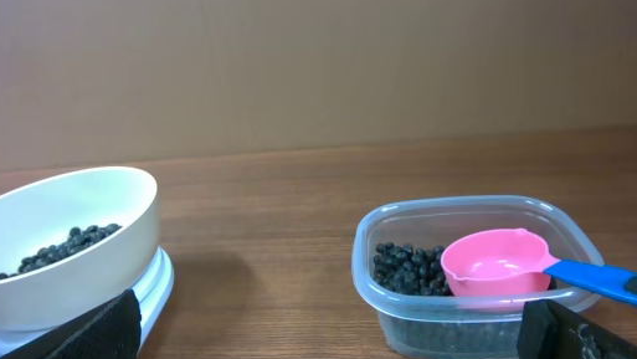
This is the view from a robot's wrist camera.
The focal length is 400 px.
(1) What's nearer the camera in this picture, the surface at (142, 133) or the surface at (19, 208)?
Solution: the surface at (19, 208)
(2) Give an estimate of the distance between the surface at (465, 24) and the surface at (319, 190).
Solution: 299 millimeters
(3) The surface at (465, 24) is less than 300 millimeters from camera, true?
Solution: no
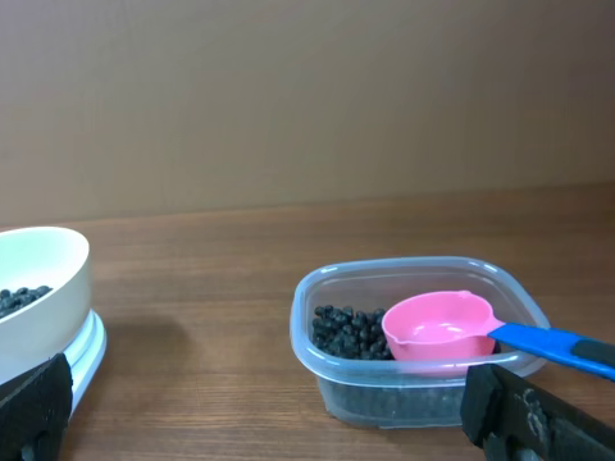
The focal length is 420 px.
(4) What's nearer the camera in this picture, the surface at (566, 250) or the surface at (602, 388)?
Solution: the surface at (602, 388)
(5) Give an estimate of the distance between the surface at (74, 42) and the surface at (27, 131).
Solution: 154 millimeters
(6) The surface at (74, 42) is less than 800 millimeters from camera, true?
Solution: yes
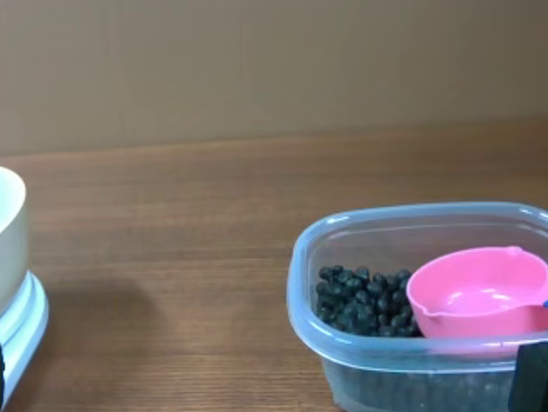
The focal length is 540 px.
(7) What's nearer the camera in this picture, the surface at (293, 391) or the surface at (217, 256)?
Solution: the surface at (293, 391)
(8) Give an estimate of the distance between the surface at (293, 391) and the surface at (217, 256).
Solution: 147 millimeters
(9) The surface at (5, 289) is less than 210 millimeters from camera, true?
Solution: no
